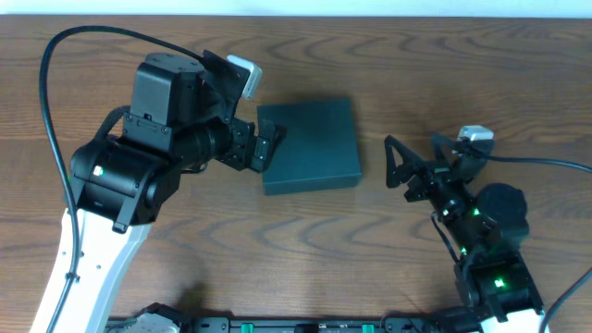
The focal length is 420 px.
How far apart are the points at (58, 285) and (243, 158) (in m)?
0.236
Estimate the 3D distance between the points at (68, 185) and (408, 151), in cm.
42.8
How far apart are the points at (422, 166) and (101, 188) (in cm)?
40.8
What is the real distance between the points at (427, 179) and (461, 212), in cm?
6.2
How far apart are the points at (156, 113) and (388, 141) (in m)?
0.365
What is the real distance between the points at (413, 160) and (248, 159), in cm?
22.8
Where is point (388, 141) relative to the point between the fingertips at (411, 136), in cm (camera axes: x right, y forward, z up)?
-4.2, -3.1, -0.9
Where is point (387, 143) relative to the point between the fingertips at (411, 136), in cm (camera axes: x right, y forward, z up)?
-4.4, -2.7, -1.3
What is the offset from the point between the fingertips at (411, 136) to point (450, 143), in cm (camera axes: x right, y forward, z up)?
6.1, -0.6, -1.2
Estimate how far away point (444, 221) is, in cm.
60.0
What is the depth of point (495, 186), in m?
0.511
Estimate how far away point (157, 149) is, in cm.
41.5
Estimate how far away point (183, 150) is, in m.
0.450
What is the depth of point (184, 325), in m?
0.682
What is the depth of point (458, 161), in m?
0.659
